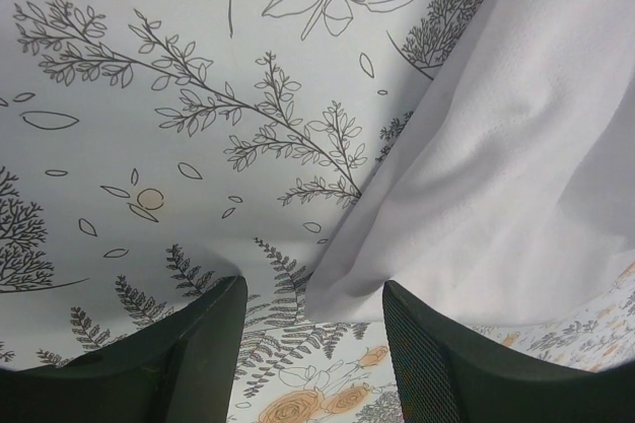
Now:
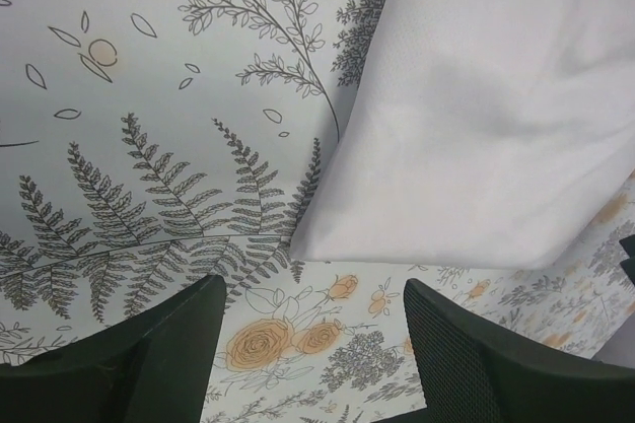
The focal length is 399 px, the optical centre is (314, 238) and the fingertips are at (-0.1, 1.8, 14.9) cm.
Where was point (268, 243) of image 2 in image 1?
[302, 331]
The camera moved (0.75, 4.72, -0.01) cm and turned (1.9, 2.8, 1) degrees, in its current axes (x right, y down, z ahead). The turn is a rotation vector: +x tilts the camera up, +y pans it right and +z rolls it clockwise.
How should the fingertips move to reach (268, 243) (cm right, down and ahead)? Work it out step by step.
In image 1: (302, 331)
Lens distortion: small
Corrected for the turn = (302, 331) rotated by (-1.9, -2.8, -1) degrees = (284, 346)
Disparity in y = 346 − 243 = 103 px
Pixels from centre = 346 − 238 = 108 px
Depth = (focal length × move down − pixels from centre × move ahead) / disparity = (399 × 4.72 − 108 × (-0.01)) / 103 = (1883.28 − (-1.08)) / 103 = 1884.36 / 103 = 18.3 cm
Right of the camera = (x − centre x) × depth / focal length = (268 − 314) × 18.3 / 399 = -2.1 cm
Down from the camera = (y − centre y) × depth / focal length = (243 − 238) × 18.3 / 399 = 0.2 cm
From the fingertips = (right, down, depth) − fingertips = (-2.1, 0.2, 18.3) − (-0.1, 1.8, 14.9) = (-2.0, -1.6, 3.4) cm
Between the fingers? no
